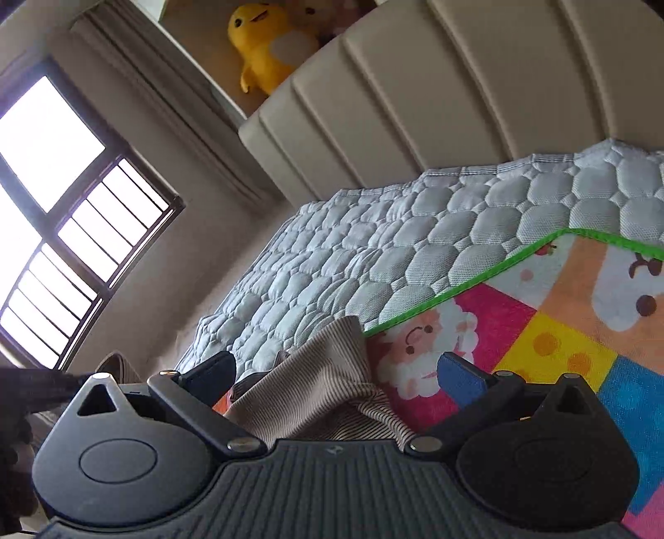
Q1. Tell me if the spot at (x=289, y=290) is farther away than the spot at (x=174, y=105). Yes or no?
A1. no

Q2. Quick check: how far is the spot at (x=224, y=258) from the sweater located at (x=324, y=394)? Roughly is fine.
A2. ~1.49 meters

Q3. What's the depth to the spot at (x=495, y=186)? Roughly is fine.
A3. ~0.42 meters

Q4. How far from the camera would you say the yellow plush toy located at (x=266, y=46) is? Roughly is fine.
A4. ~0.71 meters

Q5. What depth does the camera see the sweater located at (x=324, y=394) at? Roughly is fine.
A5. ~0.31 meters

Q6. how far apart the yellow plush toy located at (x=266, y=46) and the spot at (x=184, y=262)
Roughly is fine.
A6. ~1.18 meters

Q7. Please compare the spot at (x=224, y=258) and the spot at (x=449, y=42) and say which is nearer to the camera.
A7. the spot at (x=449, y=42)

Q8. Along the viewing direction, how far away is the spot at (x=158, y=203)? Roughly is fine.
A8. ~1.49 meters

